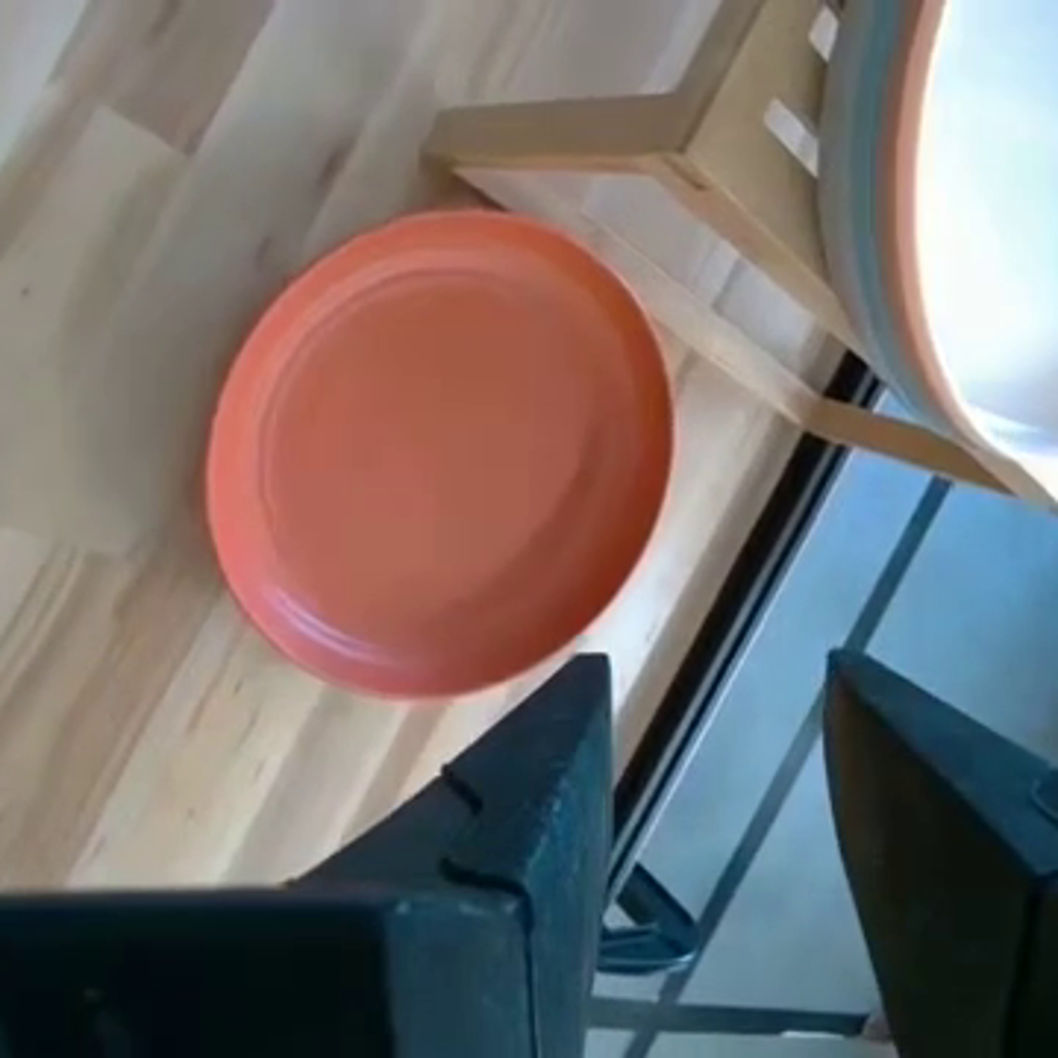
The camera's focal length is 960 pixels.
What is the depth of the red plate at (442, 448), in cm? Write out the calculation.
Real size ≈ 19.6 cm
Edges: (273, 645), (604, 266)
Size in the image = √((604 − 273)² + (645 − 266)²) = 503 px
Depth = focal length × real size / size in the image = 960 × 19.6 / 503 = 37.4 cm
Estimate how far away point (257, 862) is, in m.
0.411
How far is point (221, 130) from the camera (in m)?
0.318
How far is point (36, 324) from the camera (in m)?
0.305
